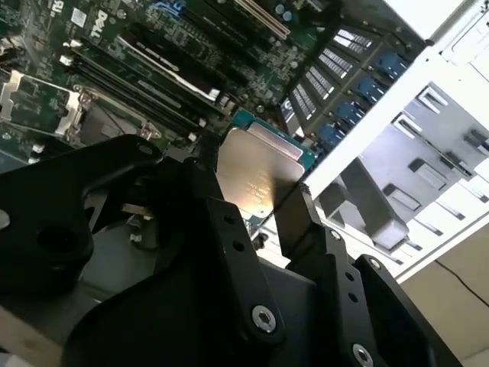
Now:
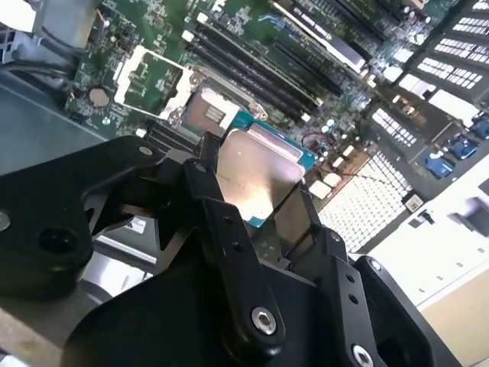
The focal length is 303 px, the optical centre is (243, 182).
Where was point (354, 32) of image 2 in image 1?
[231, 58]
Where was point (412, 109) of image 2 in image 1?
hidden
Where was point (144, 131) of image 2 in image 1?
[41, 147]
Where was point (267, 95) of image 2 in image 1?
[157, 116]
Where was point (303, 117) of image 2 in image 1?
[190, 137]
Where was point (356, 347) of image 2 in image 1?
on the gripper
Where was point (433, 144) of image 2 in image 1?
hidden
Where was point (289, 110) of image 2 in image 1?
[180, 129]
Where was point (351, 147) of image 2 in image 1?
hidden
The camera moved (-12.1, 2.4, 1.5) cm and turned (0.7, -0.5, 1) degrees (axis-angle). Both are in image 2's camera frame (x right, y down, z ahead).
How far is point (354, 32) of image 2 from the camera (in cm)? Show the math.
Same point in image 1: (231, 58)
Lens distortion: small
With the camera's turn undone = (231, 58) rotated by (-0.7, 0.5, -1) degrees = (232, 63)
Disparity in x = 232 − 354 = -122 px
Pixels from centre = 232 − 243 = -11 px
Depth = (focal length × move right − pixels from centre × move ahead) ÷ disparity = (303 × (-12.1) − (-11) × 1.5) ÷ (-122) = (-3666.3 − (-16.5)) ÷ (-122) = -3649.8 ÷ (-122) = 29.9 cm
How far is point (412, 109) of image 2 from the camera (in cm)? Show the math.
Same point in image 1: hidden, so can't triangulate
Depth ≈ 27.6 cm
